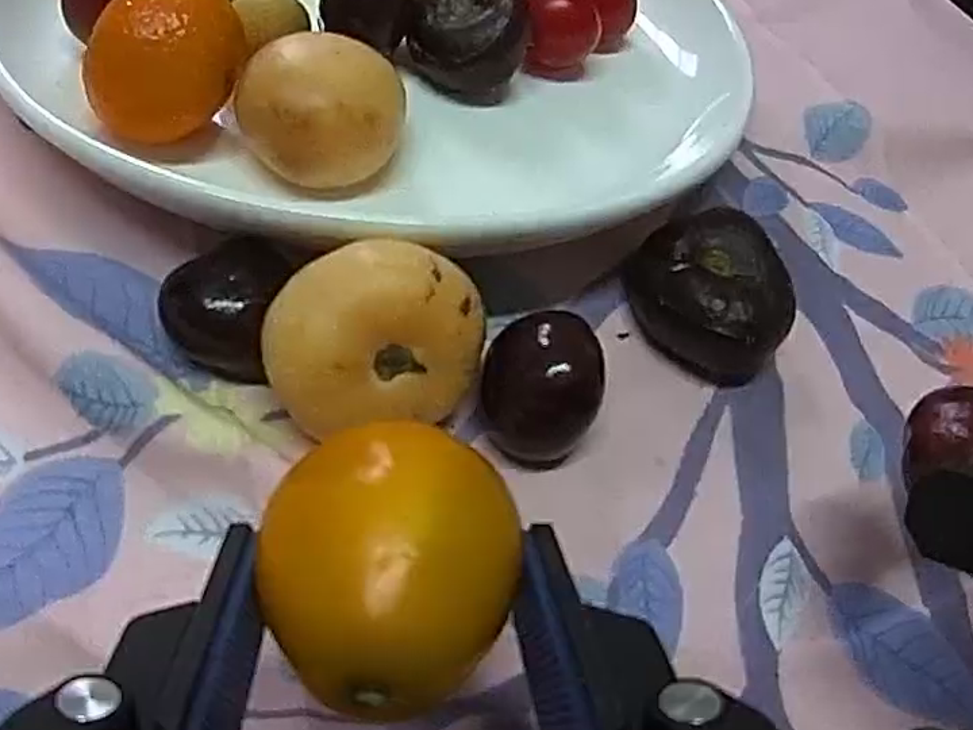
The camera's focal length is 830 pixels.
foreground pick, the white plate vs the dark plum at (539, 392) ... the dark plum
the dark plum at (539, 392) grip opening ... 2.7 cm
